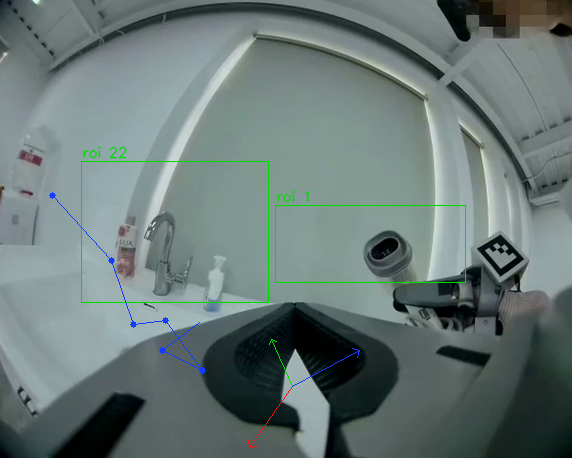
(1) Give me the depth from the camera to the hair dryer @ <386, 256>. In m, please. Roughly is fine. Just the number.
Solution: 0.20
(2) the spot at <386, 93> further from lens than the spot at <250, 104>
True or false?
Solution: True
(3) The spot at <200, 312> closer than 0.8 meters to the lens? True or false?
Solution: True
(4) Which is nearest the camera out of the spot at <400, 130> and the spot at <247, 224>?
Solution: spot at <247, 224>
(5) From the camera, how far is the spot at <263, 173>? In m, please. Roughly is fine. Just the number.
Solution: 0.70
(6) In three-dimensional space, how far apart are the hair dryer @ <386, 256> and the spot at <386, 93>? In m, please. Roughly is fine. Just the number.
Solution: 1.36
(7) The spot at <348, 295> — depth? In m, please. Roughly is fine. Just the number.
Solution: 0.69
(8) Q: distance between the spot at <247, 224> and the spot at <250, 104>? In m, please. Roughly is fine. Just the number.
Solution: 0.65
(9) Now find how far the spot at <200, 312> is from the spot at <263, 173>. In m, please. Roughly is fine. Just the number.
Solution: 0.59
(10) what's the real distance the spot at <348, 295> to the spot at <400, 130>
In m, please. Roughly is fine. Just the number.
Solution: 1.08
